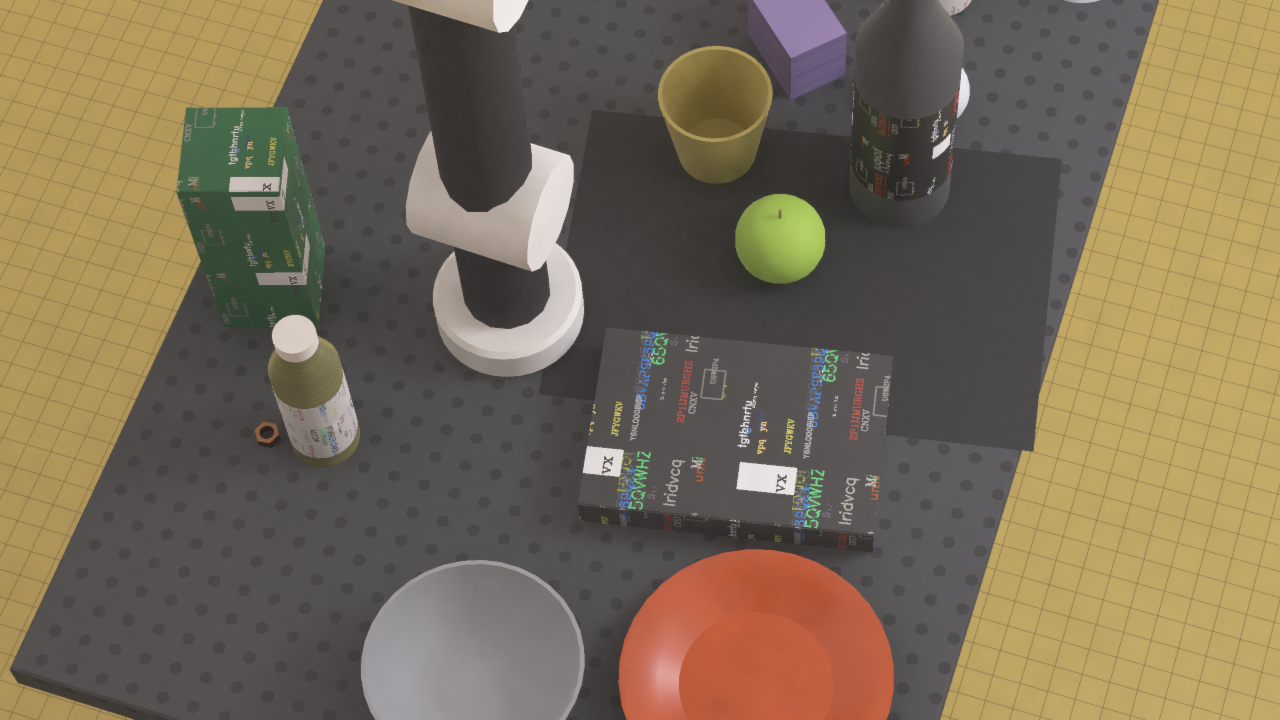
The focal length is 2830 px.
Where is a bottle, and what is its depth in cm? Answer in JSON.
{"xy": [312, 394], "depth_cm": 196.4}
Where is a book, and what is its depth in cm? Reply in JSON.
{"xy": [737, 439], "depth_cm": 202.5}
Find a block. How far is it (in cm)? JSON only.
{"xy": [798, 42], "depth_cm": 214.9}
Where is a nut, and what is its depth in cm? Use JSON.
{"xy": [265, 428], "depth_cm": 207.2}
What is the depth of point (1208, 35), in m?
3.33
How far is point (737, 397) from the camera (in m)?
2.04
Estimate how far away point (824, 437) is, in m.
2.02
